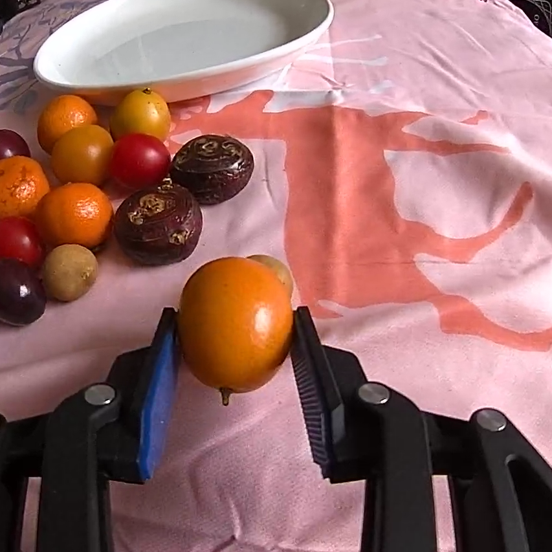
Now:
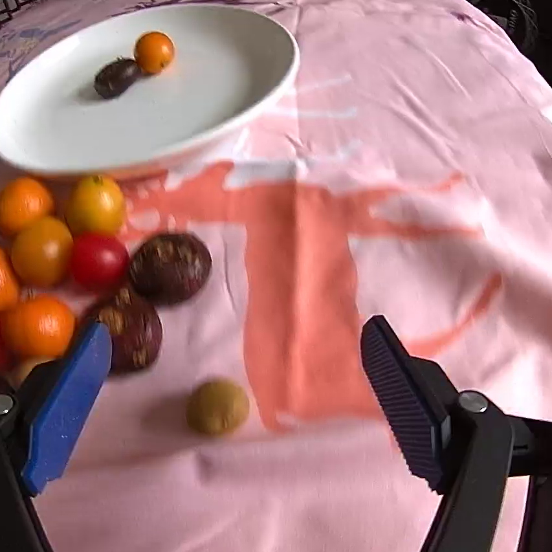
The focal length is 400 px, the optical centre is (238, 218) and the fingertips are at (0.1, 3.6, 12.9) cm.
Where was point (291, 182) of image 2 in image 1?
[328, 105]
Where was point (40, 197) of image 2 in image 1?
[84, 110]
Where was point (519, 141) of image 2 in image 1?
[539, 92]
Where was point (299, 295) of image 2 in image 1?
[340, 193]
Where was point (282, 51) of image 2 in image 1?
[317, 2]
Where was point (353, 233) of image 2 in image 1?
[388, 147]
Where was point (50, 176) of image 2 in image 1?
[95, 94]
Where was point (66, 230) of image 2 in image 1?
[109, 136]
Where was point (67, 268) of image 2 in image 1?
[108, 167]
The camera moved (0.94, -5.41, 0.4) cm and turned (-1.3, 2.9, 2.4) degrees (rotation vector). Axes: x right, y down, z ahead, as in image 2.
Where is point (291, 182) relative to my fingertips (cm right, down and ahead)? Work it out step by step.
In image 1: (328, 105)
Lens distortion: small
With the camera's turn undone = (328, 105) rotated by (1.3, -2.9, -2.4) degrees = (303, 93)
Parallax in y = 93 - 182 = -89 px
Pixels from centre = 93 - 218 = -125 px
Depth = (focal length * move down - pixels from centre * move ahead) / parallax = (400 * (-5.41) - (-125) * 0.4) / (-89) = (-2164 - (-50)) / (-89) = -2114 / (-89) = 23.8 cm
Right of the camera = (x - centre x) * depth / focal length = (291 - 238) * 23.8 / 400 = 3.2 cm
Down from the camera = (y - centre y) * depth / focal length = (182 - 218) * 23.8 / 400 = -2.1 cm
From the fingertips = (right, down, depth) - fingertips = (3.2, -2.1, 23.8) - (0.1, 3.6, 12.9) = (3.1, -5.7, 10.9) cm
Between the fingers? no
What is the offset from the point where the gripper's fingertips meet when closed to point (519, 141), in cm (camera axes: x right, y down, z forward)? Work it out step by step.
In image 1: (539, 92)
Lens distortion: too large to triangulate
Depth by eye: about 23.2 cm
Right of the camera: about 20.3 cm
Down from the camera: about -5.6 cm
From the fingertips = (right, down, depth) - fingertips = (20.3, -5.6, 23.2) - (0.1, 3.6, 12.9) = (20.2, -9.2, 10.3) cm
Between the fingers? no
